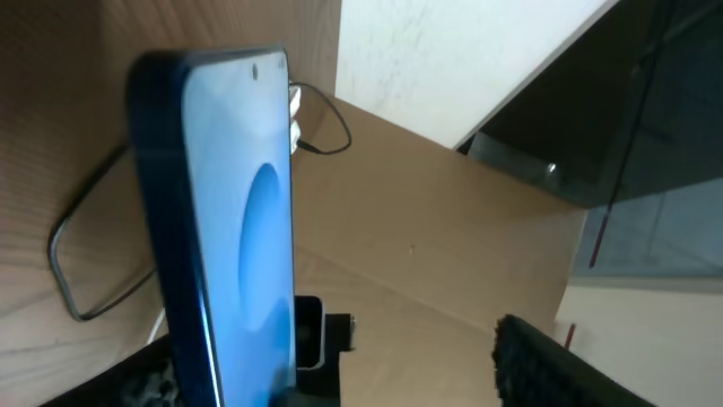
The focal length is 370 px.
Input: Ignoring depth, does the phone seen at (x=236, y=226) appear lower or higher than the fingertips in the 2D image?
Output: higher
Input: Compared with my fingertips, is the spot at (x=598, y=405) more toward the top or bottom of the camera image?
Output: bottom
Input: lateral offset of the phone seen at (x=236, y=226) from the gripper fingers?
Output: 2.4cm to the left
